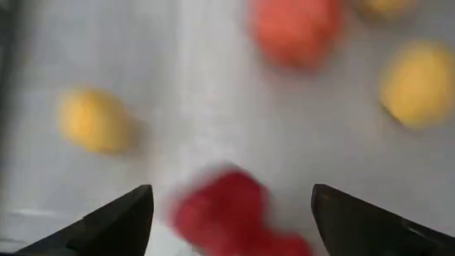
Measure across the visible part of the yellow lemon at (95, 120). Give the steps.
True span ≈ 5.6 cm
Edge pixels: (95, 89), (95, 151)
Span in pixels = 151 − 89 = 62 px
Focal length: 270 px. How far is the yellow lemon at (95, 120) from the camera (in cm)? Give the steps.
Depth = focal length × true span ÷ span in pixels = 270 × 5.6 ÷ 62 = 24.4 cm
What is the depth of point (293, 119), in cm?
25.2
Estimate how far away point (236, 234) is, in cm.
18.4
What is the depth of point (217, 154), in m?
0.255
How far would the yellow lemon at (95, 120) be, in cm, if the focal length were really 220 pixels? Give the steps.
Depth = focal length × true span ÷ span in pixels = 220 × 5.6 ÷ 62 = 19.9 cm
